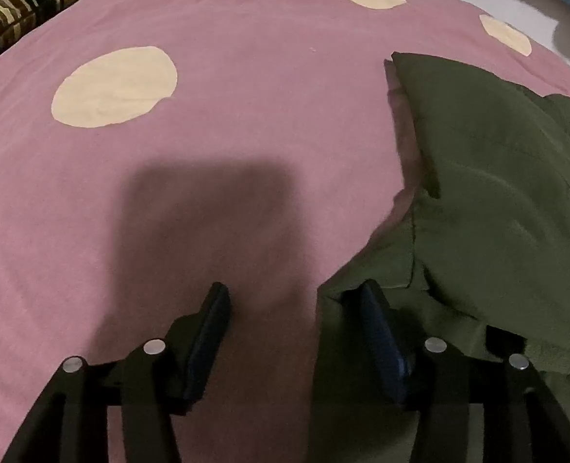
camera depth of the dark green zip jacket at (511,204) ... 0.117 m
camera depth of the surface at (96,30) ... 0.200 m
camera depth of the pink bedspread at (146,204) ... 0.131 m
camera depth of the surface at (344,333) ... 0.113 m
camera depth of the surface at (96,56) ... 0.182 m
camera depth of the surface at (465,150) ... 0.134 m
